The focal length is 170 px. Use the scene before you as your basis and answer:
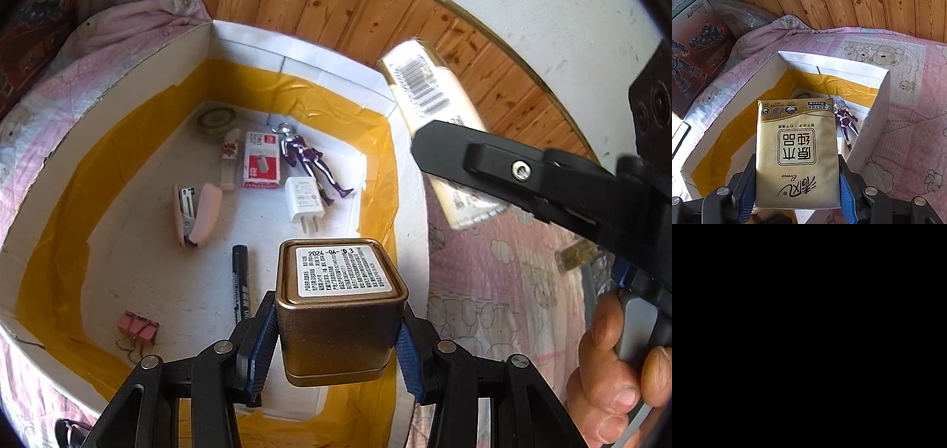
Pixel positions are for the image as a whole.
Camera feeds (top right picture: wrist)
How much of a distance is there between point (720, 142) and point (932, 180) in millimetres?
373

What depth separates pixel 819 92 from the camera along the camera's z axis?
36.3 cm

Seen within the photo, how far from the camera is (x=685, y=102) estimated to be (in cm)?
57.0

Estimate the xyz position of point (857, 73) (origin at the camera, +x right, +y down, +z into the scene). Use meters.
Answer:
(0.073, -0.058, 0.248)

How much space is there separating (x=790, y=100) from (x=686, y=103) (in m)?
0.672

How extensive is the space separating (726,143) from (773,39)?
44.1cm

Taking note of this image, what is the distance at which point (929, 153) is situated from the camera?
0.761ft

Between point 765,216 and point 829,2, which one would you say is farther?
point 829,2

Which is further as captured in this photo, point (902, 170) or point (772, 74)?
point (772, 74)

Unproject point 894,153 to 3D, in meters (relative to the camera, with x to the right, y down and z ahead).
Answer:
(0.143, 0.069, 0.258)

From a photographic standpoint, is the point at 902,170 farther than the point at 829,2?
No

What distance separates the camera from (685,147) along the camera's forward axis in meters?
0.461

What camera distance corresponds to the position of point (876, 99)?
192 millimetres

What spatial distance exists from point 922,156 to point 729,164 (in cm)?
36.2

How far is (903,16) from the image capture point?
1.242 ft

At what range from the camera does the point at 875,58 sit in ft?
1.313

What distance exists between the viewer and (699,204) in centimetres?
6.4

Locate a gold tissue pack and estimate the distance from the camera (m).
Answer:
(797, 153), 0.101 m
